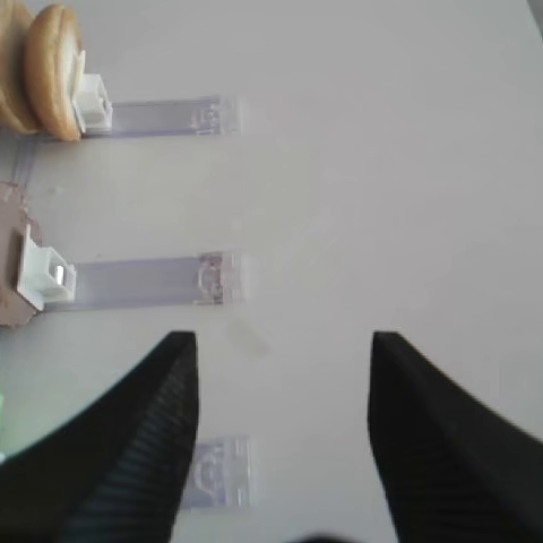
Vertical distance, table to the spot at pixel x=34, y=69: 8.3 cm
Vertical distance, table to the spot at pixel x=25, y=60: 8.2 cm
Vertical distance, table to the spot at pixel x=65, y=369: 0.0 cm
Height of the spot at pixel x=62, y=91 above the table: 6.6 cm
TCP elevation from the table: 23.2 cm
